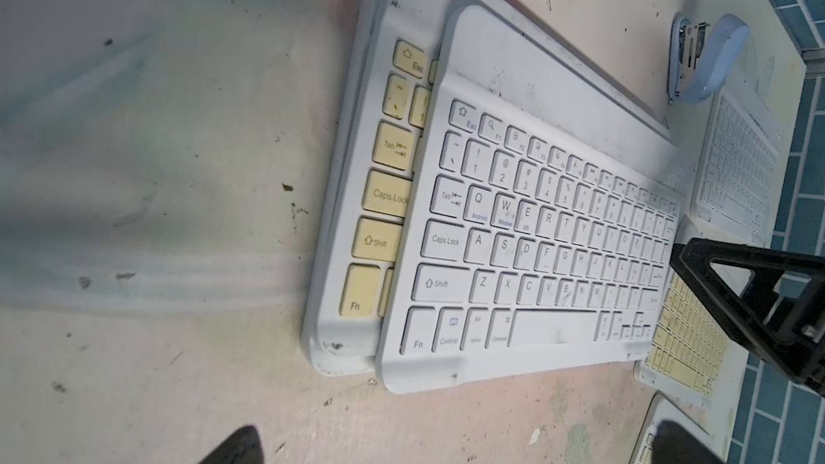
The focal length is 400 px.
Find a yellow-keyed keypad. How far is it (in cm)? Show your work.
Location: (361, 286)
Edges: (356, 316), (366, 265)
Size in pixels = sqrt((366 - 356)^2 + (316 - 265)^2) = 52 px
Real size: about 1.8 cm
Distance = focal length * real size / size in pixels = 400 * 1.8 / 52 = 13.8 cm
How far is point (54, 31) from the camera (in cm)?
10.2
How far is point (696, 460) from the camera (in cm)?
7.9
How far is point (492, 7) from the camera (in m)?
0.167
